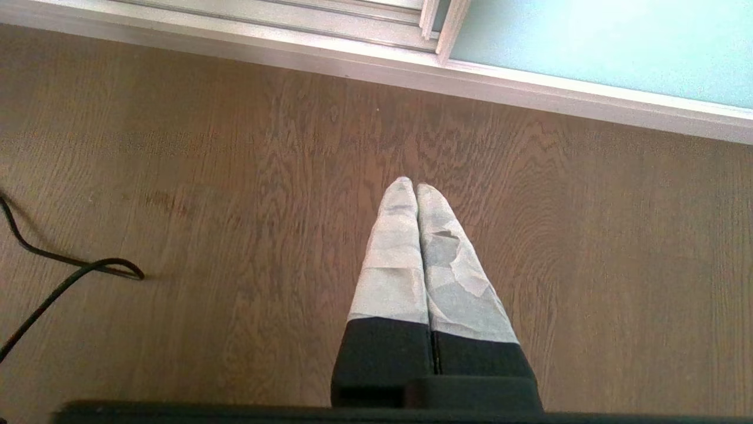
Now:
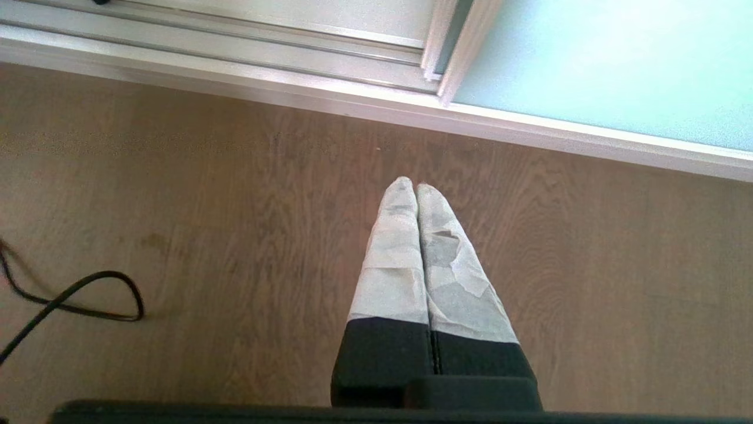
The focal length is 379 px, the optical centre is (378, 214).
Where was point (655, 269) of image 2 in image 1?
[648, 227]
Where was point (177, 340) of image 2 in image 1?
[181, 295]
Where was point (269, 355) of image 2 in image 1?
[272, 309]
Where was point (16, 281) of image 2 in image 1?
[22, 236]
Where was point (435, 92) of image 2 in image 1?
[433, 50]
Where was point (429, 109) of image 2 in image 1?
[427, 67]
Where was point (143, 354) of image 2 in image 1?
[147, 308]
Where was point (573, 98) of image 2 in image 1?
[567, 48]
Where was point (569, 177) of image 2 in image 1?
[564, 137]
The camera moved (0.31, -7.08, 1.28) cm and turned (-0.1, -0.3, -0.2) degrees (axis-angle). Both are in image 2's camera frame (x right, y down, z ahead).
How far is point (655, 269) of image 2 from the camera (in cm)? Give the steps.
In image 1: (648, 227)
Lens distortion: small
With the camera's turn undone = (648, 227) rotated by (0.1, 0.3, 0.2) degrees = (651, 227)
Disparity in y = 227 − 269 = -42 px
Pixels from centre = 227 − 214 = 13 px
Depth = (focal length × move down − pixels from centre × move ahead) ÷ disparity = (379 × (-7.08) − 13 × 1.28) ÷ (-42) = (-2683.32 − 16.64) ÷ (-42) = -2699.96 ÷ (-42) = 64.3 cm
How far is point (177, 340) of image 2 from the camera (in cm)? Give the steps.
In image 1: (181, 295)
Lens distortion: small
With the camera's turn undone = (181, 295) rotated by (0.1, 0.3, 0.2) degrees = (183, 293)
Disparity in y = 293 − 340 = -47 px
Pixels from centre = 293 − 214 = 79 px
Depth = (focal length × move down − pixels from centre × move ahead) ÷ disparity = (379 × (-7.08) − 79 × 1.28) ÷ (-47) = (-2683.32 − 101.12) ÷ (-47) = -2784.44 ÷ (-47) = 59.2 cm
